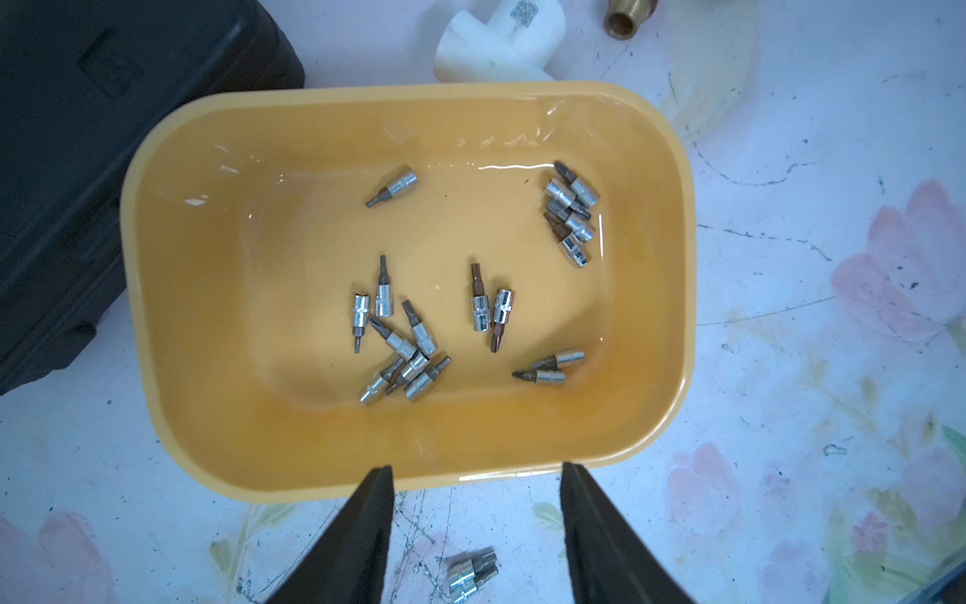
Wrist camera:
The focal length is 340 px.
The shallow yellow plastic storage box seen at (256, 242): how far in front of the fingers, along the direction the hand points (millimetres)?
126 millimetres
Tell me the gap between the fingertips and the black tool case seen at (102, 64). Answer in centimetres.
20.4 centimetres
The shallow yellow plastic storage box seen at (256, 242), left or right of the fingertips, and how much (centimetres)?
12.7 centimetres to the left
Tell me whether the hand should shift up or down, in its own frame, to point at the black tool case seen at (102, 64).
up
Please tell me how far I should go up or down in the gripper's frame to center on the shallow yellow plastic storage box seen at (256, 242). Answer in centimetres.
2.5 centimetres up
